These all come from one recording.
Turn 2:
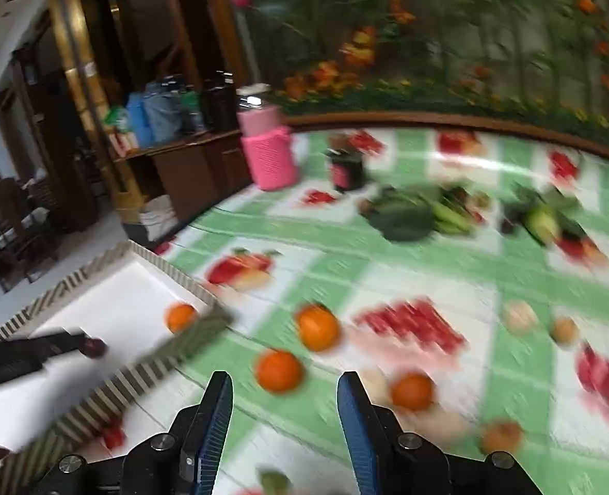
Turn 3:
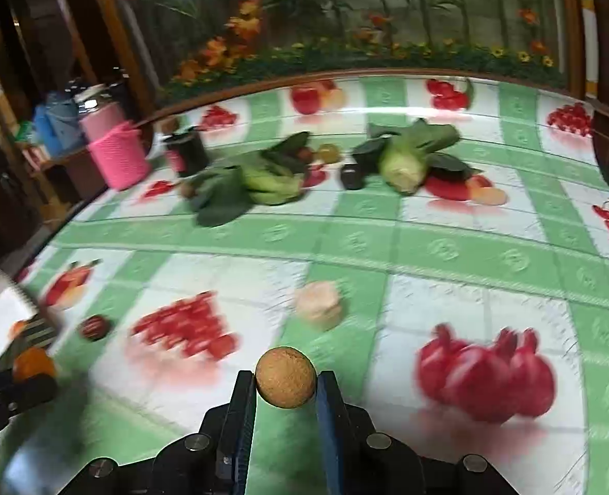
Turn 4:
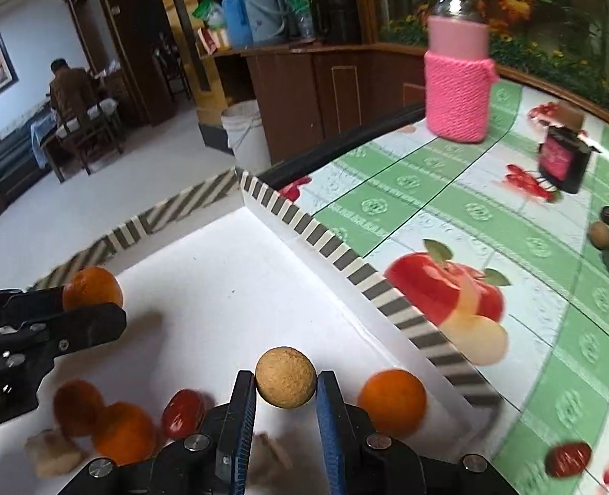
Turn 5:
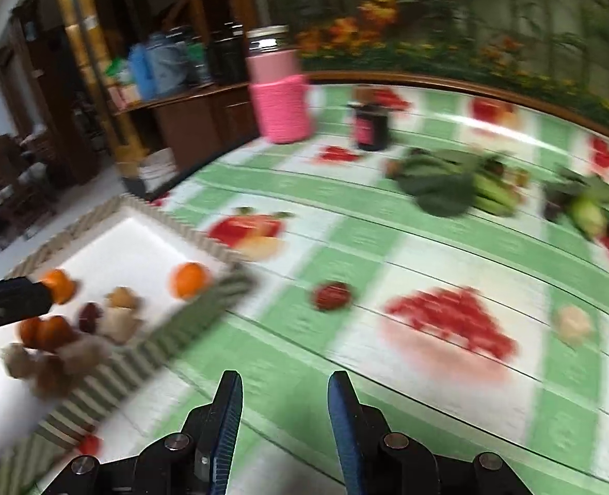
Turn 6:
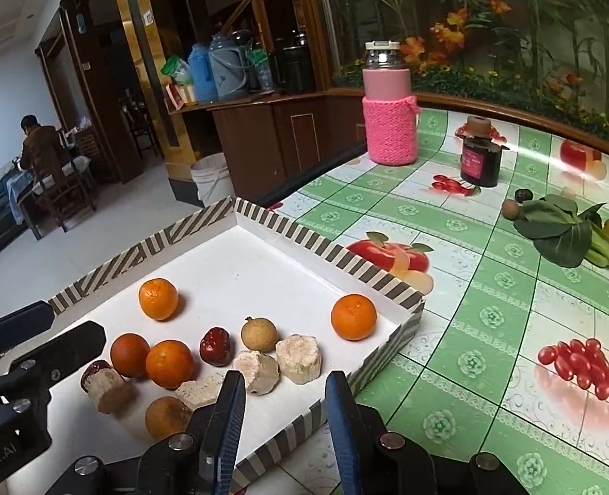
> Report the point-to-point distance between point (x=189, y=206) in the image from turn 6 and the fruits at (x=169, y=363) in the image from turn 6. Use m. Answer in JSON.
{"estimate_m": 2.26}
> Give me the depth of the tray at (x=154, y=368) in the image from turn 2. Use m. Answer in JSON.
{"estimate_m": 0.22}
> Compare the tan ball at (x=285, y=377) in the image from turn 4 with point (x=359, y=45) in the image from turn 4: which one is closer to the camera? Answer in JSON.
{"estimate": "tan ball at (x=285, y=377) in the image from turn 4"}
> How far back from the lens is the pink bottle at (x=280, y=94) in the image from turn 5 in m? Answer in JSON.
{"estimate_m": 0.43}
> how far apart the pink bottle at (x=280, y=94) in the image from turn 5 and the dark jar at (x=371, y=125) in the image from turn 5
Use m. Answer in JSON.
{"estimate_m": 0.14}
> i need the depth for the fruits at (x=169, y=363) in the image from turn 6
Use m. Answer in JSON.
{"estimate_m": 0.18}
